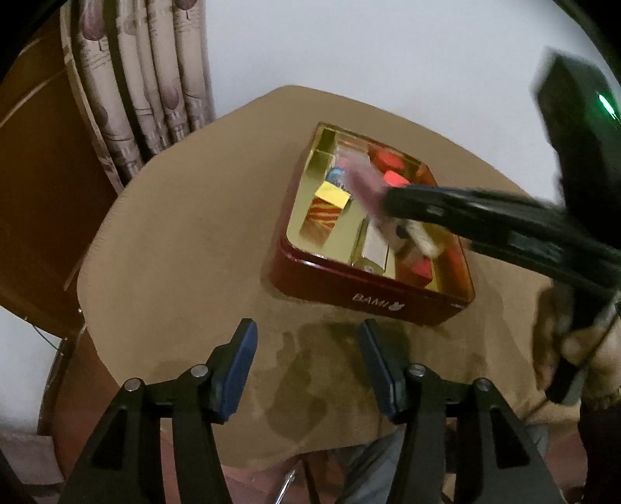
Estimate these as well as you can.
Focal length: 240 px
Q: Looking at this photo, is the spot at (383,379) farther from the camera than the tan worktop at (194,240)?
a. Yes
b. No
A: b
Q: The spot at (264,384): more than 4 inches from the lens or not?
a. No
b. Yes
A: b
Q: What is the distance between the camera and the spot at (446,401)?
a. 2.4 inches
b. 0.6 inches
c. 1.2 inches
A: a
Q: What is the distance between the camera and the spot at (297,292)?
a. 0.7 inches
b. 7.5 inches
c. 3.4 inches
d. 1.6 inches
A: b
Q: What's the range from the camera to the spot at (457,389)?
a. 1.2 inches
b. 5.2 inches
c. 2.6 inches
A: c
Q: For this photo, is the spot at (366,97) or the spot at (335,280) closer to the camera?
a. the spot at (366,97)
b. the spot at (335,280)
A: b
Q: How far is the tan worktop at (194,240) away from the spot at (264,384)?
a. 5.9 inches
b. 3.4 inches
A: a
Q: Q: distance between the spot at (457,389) and the spot at (446,401)?
A: 0.3 inches.
